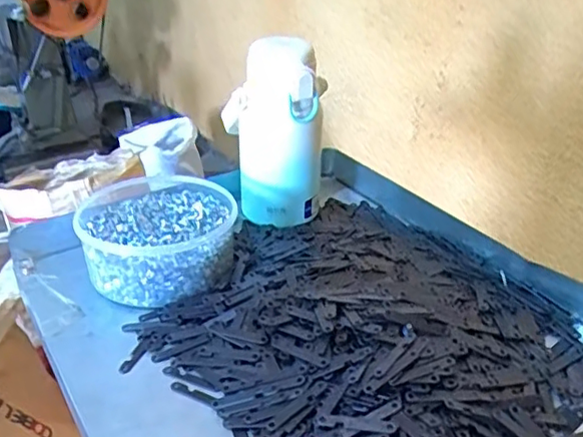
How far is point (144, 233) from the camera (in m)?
0.559
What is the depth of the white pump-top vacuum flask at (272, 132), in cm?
64.5
